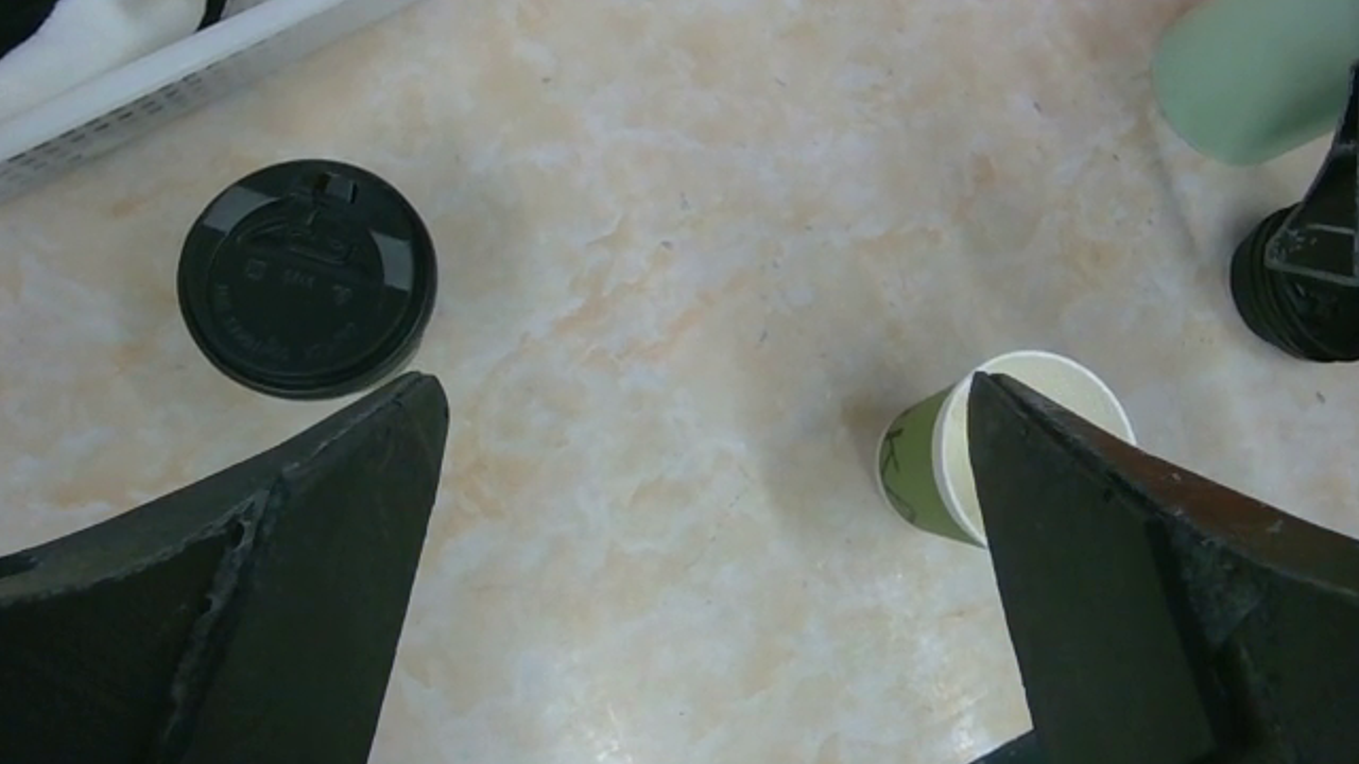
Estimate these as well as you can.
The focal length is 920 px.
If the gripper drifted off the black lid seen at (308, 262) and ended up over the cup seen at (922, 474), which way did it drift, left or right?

right

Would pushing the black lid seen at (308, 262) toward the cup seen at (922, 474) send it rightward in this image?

yes

